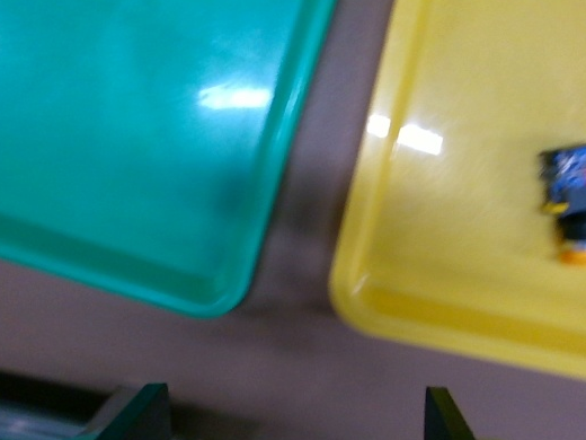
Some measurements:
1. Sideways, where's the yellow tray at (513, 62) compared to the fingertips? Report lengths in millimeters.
right 129mm
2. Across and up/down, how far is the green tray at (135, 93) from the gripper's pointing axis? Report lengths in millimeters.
left 112mm, then up 139mm
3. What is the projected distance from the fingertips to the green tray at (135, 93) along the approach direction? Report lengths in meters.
around 0.131m
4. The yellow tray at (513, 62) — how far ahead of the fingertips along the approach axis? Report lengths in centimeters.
around 13.1cm
